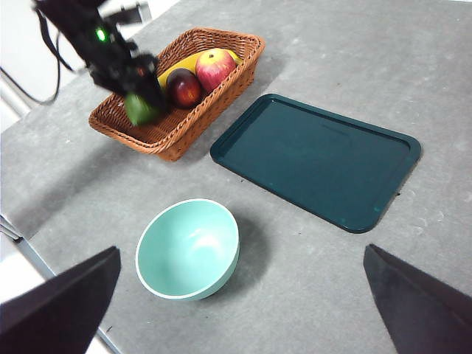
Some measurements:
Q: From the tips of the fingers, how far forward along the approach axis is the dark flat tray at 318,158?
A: 33.7 centimeters
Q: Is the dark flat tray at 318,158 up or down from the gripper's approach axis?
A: down
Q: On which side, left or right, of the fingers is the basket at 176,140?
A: left
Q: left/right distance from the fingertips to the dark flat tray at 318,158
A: 10.6 centimeters right
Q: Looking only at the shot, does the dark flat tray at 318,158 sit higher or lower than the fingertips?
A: higher
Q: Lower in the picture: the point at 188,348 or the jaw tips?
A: the point at 188,348
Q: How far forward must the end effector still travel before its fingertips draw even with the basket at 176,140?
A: 36.7 centimeters
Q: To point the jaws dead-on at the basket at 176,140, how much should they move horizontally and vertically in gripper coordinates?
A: 9.5 centimeters left / 5.5 centimeters down
